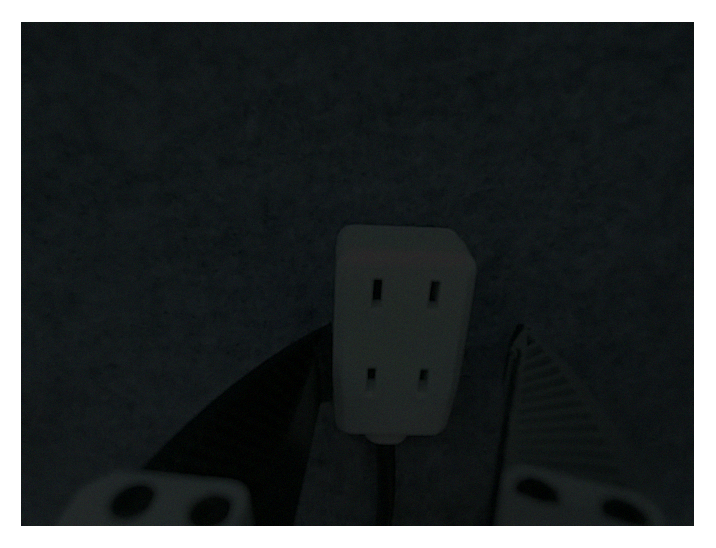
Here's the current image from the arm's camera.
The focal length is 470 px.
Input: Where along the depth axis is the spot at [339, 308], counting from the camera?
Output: ~106 mm.
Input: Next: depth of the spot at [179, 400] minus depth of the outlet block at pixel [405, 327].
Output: ~31 mm.
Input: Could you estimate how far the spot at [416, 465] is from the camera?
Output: ~142 mm.
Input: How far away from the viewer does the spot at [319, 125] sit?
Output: ~110 mm.
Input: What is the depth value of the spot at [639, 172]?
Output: ~112 mm.
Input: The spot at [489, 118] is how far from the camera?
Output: ~108 mm.
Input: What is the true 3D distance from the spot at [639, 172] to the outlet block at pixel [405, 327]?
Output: ~66 mm.
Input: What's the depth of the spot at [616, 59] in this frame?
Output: ~104 mm.
